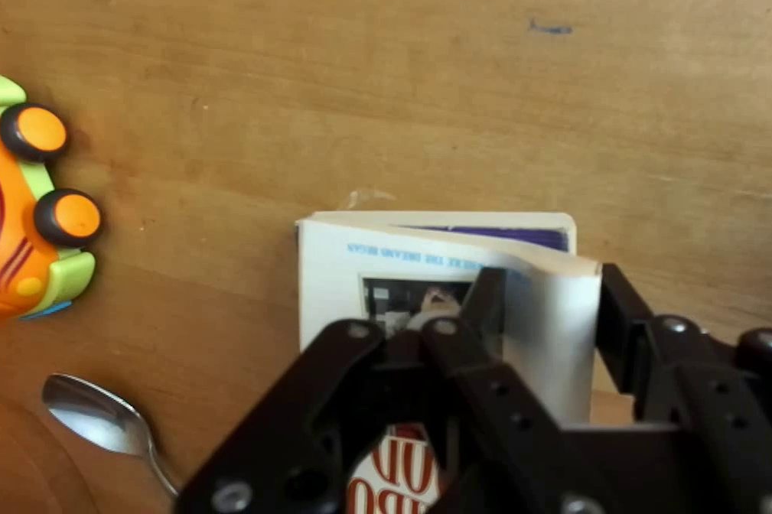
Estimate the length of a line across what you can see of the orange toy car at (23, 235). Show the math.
Real size ≈ 10.9 cm
Edges: (23, 90), (23, 315)
Apparent size = 315 - 90 = 225 px
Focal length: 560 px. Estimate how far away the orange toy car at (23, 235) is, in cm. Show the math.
Depth = focal length · real size / apparent size = 560 · 10.9 / 225 = 27.1 cm
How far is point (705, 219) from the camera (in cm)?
18.6
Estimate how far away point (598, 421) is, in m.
0.214
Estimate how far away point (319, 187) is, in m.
0.236
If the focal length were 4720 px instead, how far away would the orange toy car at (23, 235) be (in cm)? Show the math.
Depth = focal length · real size / apparent size = 4720 · 10.9 / 225 = 228.7 cm
